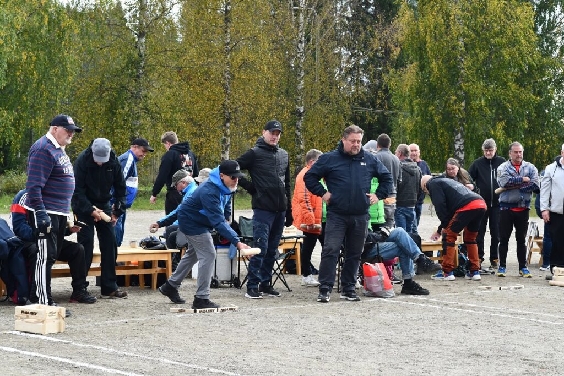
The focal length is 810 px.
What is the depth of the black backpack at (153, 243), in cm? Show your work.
Edge pixels: (138, 244), (166, 245)
True size ≈ 35.2 cm
Size in the image = sqrt((166 - 138)^2 + (245 - 244)^2) = 28 px
Depth = focal length * true size / size in the image = 810 * 35.2 / 28 = 1018.3 cm
